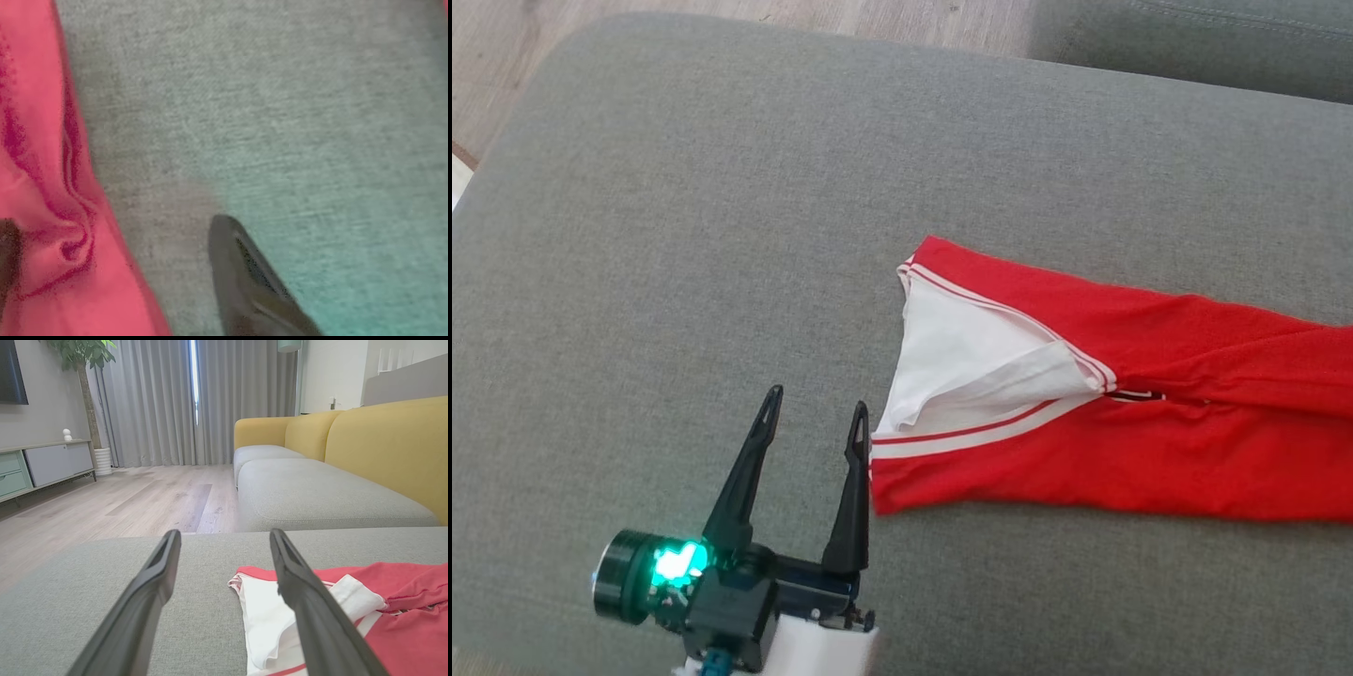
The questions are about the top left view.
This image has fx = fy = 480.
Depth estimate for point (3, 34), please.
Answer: 9.1 cm
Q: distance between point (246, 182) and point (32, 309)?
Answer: 5.2 cm
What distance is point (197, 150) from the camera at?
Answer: 10.9 cm
